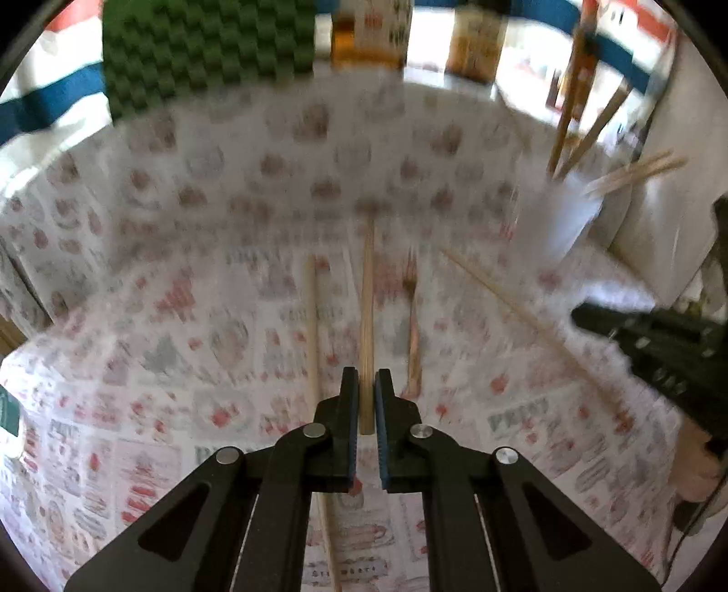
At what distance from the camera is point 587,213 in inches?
7.00

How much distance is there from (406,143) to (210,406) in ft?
0.872

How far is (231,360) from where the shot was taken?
16.5cm

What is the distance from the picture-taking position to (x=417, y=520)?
11.1 centimetres

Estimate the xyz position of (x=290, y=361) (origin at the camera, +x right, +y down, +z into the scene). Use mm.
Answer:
(-45, 36, 169)

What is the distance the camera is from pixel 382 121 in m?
0.209

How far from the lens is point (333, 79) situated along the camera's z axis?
0.562ft

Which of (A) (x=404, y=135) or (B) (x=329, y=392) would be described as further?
(A) (x=404, y=135)

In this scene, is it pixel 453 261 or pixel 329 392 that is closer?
pixel 329 392

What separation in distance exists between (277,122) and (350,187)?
97 mm

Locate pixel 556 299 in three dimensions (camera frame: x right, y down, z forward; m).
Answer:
(0.190, -0.005, 0.226)

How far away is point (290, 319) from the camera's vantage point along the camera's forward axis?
0.191m

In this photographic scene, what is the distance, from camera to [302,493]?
5.2cm

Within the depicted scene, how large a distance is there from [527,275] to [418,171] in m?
0.152

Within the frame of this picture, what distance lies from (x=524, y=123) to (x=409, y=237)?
0.636 feet

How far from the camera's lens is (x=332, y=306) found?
20.1 cm

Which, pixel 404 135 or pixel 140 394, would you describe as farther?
pixel 404 135

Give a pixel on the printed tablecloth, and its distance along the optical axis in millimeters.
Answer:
(182,387), 147 millimeters
